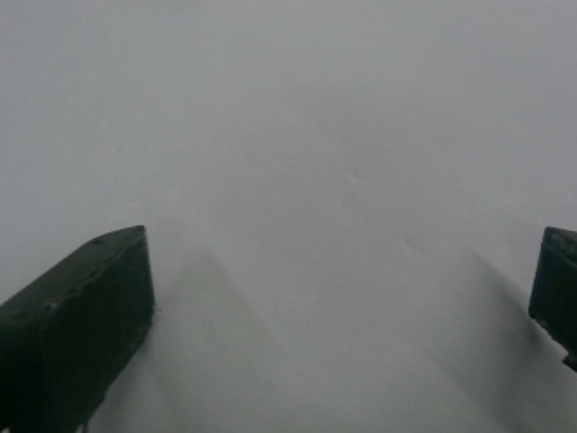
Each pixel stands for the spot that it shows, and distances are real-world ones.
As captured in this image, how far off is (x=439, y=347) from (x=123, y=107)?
0.387 feet

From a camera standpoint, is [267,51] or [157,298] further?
[267,51]

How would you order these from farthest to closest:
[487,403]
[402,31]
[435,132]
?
[402,31] > [435,132] > [487,403]

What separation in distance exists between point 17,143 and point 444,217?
13.0 centimetres

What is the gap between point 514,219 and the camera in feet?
0.36

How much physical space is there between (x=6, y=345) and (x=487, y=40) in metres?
0.17

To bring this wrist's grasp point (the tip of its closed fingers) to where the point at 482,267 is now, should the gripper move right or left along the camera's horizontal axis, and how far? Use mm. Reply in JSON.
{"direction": "right", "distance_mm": 38}

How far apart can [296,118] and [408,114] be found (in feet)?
0.12

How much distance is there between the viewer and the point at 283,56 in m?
0.14

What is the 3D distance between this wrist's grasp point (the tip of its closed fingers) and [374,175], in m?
0.02

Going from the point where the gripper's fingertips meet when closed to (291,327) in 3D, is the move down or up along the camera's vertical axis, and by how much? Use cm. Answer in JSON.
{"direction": "down", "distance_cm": 2.1}

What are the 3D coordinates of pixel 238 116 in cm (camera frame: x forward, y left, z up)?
(12.7, 1.6, 3.2)

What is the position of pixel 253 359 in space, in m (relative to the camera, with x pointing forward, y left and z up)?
(0.093, 0.008, -0.034)

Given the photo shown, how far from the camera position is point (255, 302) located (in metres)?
0.10

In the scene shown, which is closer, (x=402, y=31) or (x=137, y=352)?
(x=137, y=352)

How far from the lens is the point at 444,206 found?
112 mm

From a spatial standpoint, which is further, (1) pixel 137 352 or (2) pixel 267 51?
(2) pixel 267 51

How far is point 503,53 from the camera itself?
0.463 feet

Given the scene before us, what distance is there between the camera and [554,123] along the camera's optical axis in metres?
0.13

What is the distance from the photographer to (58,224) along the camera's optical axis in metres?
0.11

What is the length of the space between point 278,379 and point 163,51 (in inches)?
4.60

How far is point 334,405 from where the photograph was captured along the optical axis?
0.09 m

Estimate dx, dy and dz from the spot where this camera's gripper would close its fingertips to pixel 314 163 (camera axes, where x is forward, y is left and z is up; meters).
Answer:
(0.007, 0.006, 0.023)

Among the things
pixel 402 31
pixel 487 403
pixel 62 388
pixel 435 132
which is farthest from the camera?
pixel 402 31

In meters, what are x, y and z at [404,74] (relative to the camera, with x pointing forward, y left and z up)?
(0.136, -0.041, 0.050)

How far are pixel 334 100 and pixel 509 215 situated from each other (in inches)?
2.57

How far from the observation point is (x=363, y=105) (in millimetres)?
130
